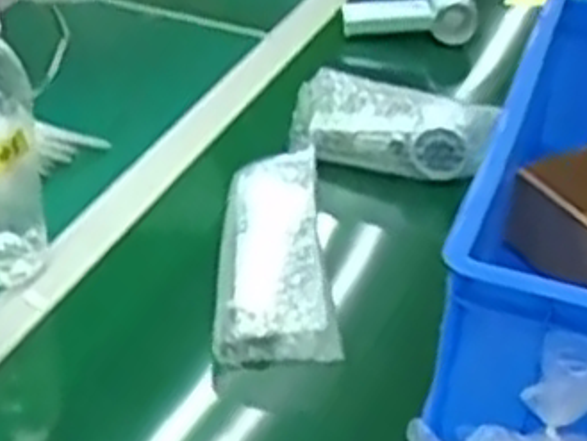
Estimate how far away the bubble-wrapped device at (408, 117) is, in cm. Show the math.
Endpoints: (295, 105), (486, 151)
Real size ≈ 18.8 cm
Size in the image = sqrt((486 - 295)^2 + (151 - 105)^2) = 196 px
Focal length ≈ 1150 px
Depth = focal length * real size / size in the image = 1150 * 18.8 / 196 = 110.3 cm
